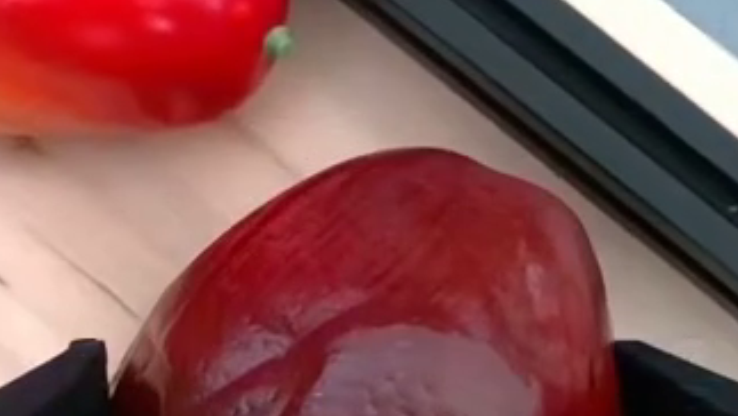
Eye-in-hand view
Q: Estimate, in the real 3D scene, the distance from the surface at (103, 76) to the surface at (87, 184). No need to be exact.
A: 0.04 m
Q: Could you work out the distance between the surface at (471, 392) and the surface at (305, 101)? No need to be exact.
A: 0.09 m
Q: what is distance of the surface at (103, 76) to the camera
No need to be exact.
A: 0.12 m
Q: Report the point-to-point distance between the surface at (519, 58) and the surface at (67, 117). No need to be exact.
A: 0.08 m
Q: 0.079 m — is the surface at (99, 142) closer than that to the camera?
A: no
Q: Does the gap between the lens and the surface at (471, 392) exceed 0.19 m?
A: no
